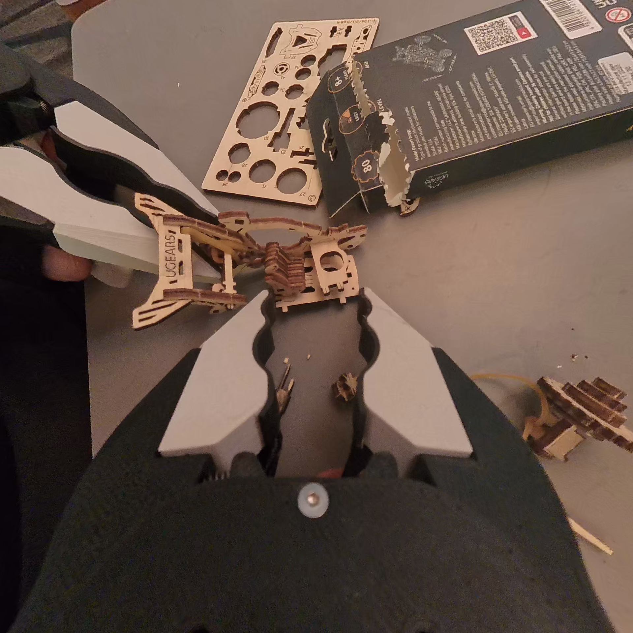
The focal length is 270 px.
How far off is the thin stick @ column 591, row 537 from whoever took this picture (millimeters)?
106
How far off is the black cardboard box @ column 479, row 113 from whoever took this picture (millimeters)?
139
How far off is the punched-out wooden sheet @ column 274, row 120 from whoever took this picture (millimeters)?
202
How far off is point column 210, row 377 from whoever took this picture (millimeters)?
80
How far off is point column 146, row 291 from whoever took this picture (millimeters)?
185
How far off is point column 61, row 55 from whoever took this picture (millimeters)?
1543
